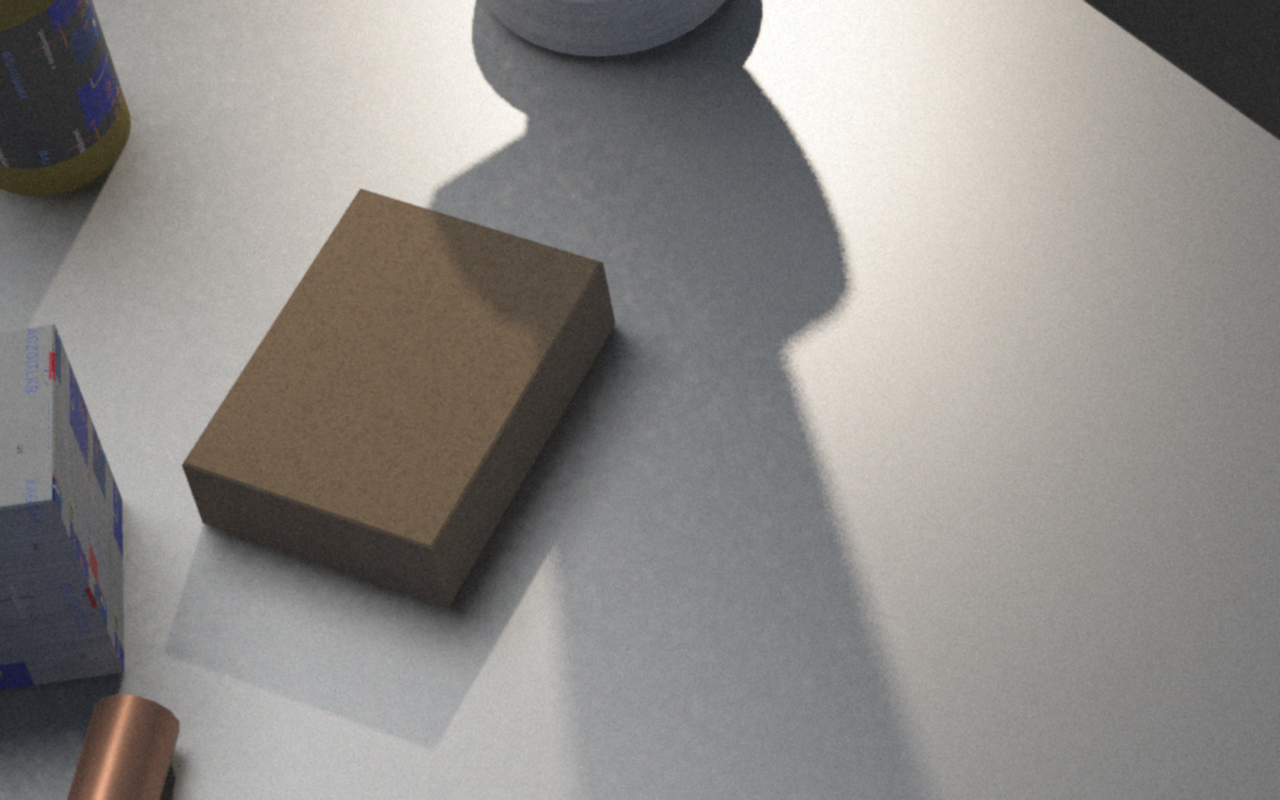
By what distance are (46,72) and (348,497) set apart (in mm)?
196

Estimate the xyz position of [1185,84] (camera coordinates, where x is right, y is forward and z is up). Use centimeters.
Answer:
(18.3, 134.1, 10.6)

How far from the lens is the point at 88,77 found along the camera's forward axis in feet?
4.411

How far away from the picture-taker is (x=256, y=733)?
48.43 inches

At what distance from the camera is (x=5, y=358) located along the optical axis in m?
1.210

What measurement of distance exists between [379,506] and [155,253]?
165 mm

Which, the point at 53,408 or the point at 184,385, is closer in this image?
the point at 53,408

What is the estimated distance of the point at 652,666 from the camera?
1.227 metres

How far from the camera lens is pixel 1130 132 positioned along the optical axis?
1.332 m

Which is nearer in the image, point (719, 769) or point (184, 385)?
point (719, 769)

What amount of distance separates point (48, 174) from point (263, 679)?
22.1cm

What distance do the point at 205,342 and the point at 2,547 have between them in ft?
0.509

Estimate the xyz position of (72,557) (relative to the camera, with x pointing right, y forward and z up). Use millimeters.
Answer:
(-170, 1198, -47)

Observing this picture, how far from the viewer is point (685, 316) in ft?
4.290

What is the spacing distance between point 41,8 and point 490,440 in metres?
0.214

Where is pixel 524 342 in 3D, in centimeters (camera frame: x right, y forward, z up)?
(-3.6, 126.6, 1.8)

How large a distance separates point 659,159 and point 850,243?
0.076 metres

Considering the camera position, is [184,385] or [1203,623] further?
[184,385]

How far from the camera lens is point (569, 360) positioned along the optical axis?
1281 mm

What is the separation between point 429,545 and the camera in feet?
4.014

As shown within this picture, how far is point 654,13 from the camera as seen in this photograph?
1362mm
